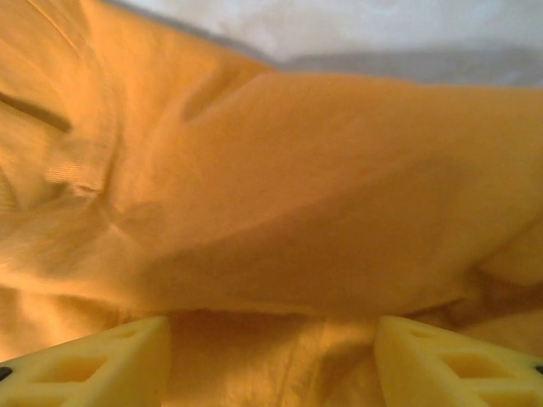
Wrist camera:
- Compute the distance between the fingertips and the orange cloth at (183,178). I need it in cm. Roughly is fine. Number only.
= 6
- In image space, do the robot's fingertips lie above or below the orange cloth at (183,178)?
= below
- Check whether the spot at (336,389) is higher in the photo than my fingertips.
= no
